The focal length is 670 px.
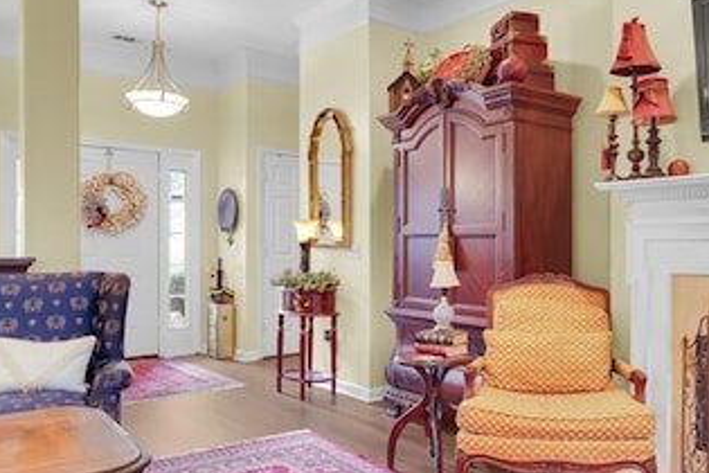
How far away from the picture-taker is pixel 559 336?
3.02 m

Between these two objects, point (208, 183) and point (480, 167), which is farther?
point (208, 183)

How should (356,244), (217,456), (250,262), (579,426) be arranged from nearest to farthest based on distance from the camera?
1. (579,426)
2. (217,456)
3. (356,244)
4. (250,262)

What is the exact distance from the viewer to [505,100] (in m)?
3.78

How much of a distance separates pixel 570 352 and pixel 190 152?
17.6 feet

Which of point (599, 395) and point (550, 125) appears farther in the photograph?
point (550, 125)

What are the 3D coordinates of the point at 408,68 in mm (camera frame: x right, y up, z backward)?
(399, 1182, -4704)

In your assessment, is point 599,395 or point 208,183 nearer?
point 599,395

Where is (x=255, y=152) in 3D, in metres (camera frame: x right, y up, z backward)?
(-0.95, 0.86, -7.01)

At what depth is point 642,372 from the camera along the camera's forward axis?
294cm

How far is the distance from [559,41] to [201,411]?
3.48m

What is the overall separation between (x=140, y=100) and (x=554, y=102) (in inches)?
122

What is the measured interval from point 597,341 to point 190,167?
5399 mm

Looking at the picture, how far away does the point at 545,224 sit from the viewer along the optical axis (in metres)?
3.89

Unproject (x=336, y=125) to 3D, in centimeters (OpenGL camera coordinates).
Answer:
(-11, 89, -544)

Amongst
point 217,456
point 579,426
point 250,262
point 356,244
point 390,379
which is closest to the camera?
point 579,426

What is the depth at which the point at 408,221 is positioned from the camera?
15.0 ft

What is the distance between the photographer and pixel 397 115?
4.61 m

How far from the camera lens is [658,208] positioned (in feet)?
10.1

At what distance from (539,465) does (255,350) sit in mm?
4566

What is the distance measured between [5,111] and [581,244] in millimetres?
5236

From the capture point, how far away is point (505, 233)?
12.5 feet

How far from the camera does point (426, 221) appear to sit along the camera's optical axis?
14.4 ft
